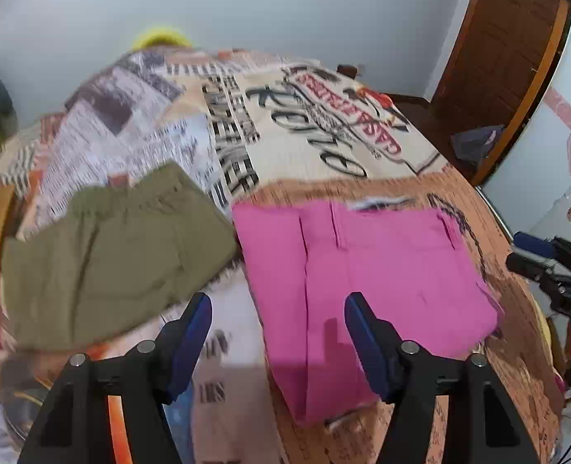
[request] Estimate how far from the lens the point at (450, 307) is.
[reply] 17.8 centimetres
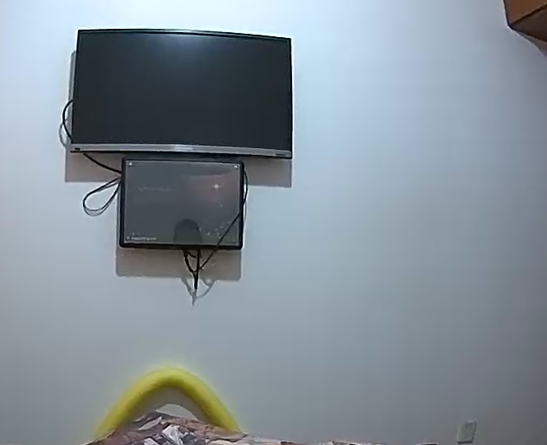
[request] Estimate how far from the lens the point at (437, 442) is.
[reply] 187.0 centimetres
